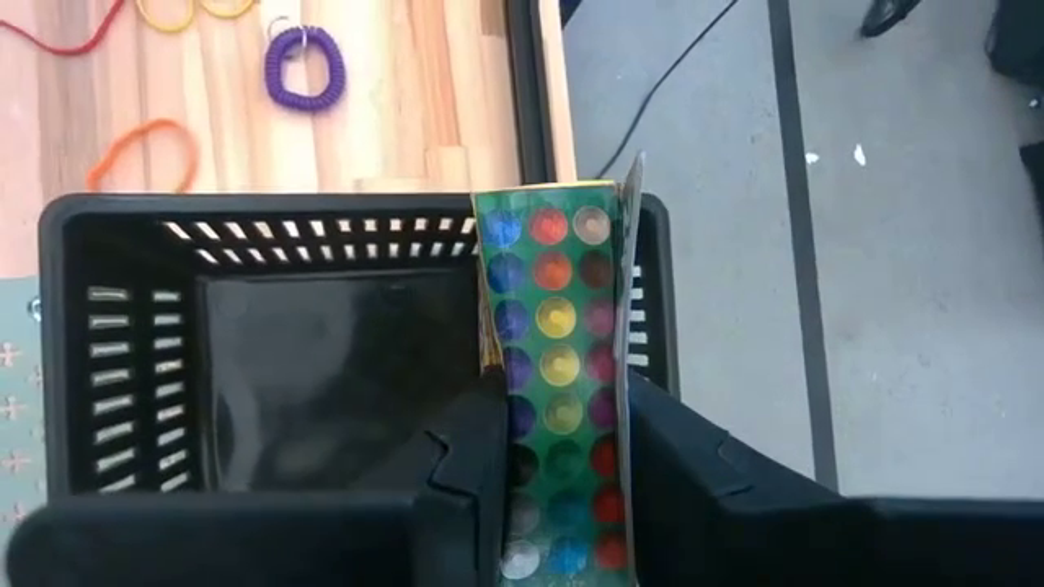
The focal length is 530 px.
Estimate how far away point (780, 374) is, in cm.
140.3
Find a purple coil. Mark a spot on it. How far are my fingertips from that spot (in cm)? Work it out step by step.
Where the fingertips would meet: at (568, 386), depth ≈ 10.9 cm
Purple coil: at (305, 35), depth ≈ 32.7 cm
Forward = object depth − fingertip depth = 32.7 − 10.9 = 21.8 cm
Right of the fingertips ≈ -14.2 cm
Down from the fingertips ≈ -18.2 cm
Total distance = √(forward² + right² + down²) = √(21.8² + (-14.2)² + (-18.2)²) = 31.8 cm
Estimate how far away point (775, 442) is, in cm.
138.3
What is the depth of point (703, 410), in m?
1.33
